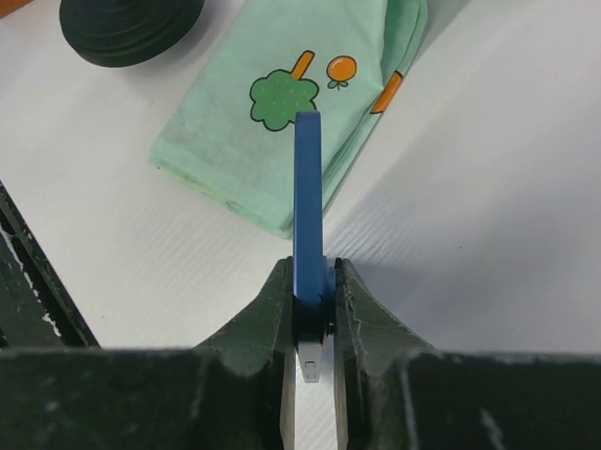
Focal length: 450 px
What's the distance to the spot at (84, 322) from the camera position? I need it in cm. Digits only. 33
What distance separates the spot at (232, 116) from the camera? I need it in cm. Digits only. 31
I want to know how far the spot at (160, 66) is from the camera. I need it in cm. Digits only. 37
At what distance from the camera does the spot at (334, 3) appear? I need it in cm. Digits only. 30
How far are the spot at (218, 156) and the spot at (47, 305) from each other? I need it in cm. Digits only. 17
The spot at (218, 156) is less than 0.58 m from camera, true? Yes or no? yes
